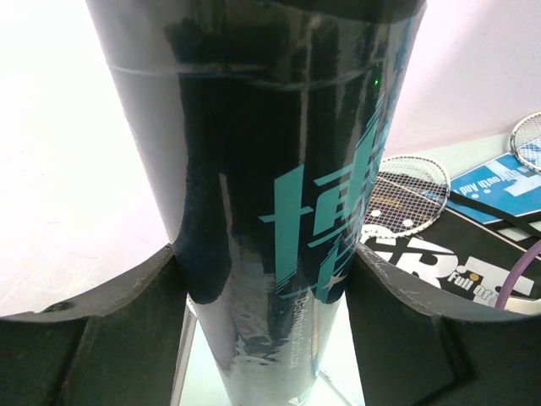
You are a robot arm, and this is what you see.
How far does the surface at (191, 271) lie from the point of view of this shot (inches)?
About 4.3 inches
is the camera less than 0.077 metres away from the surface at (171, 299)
No
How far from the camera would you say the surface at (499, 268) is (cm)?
About 47.8 centimetres
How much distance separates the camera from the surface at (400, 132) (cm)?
About 74.6 centimetres
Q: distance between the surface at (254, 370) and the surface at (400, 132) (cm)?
About 71.1 centimetres
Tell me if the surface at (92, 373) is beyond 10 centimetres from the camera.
No
